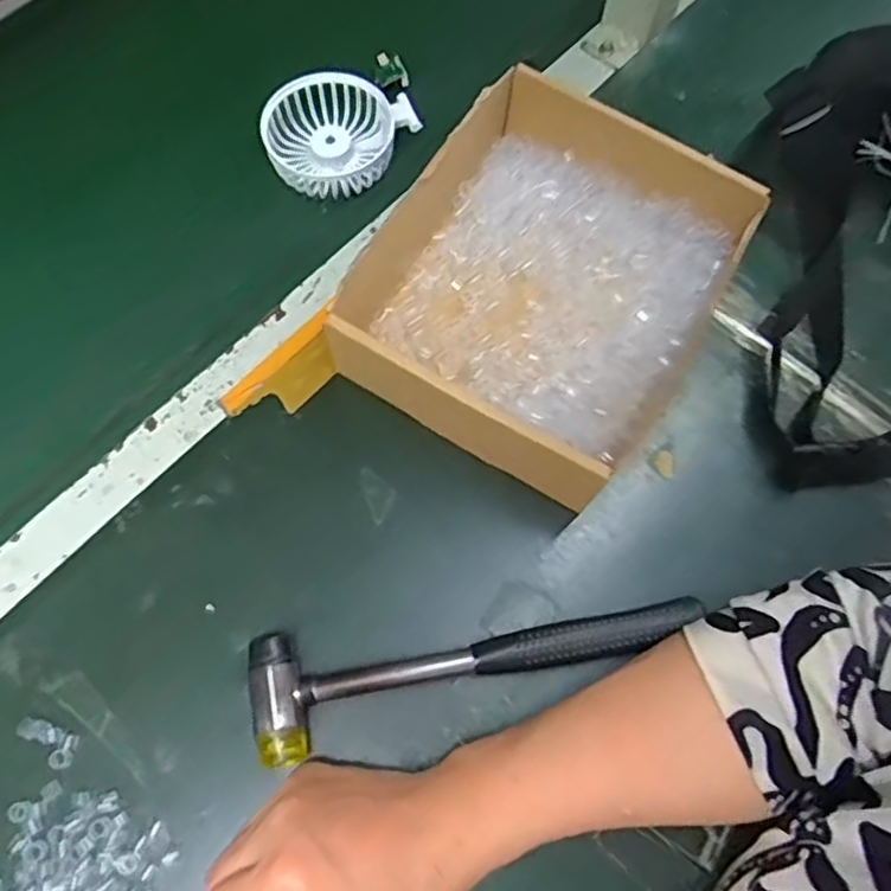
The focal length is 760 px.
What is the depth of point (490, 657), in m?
0.380
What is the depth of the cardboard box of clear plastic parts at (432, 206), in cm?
44.9
